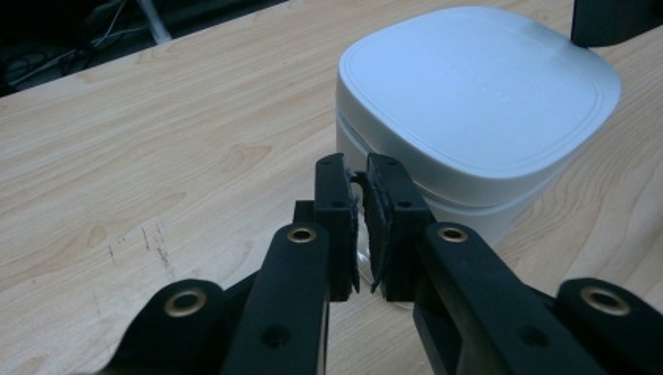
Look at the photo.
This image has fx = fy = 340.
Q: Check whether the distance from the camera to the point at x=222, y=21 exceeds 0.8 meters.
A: yes
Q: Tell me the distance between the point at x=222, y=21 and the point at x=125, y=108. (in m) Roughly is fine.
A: 1.46
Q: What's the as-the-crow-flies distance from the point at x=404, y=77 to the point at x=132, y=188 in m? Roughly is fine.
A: 0.20
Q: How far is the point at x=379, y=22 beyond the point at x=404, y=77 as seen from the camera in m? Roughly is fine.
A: 0.23
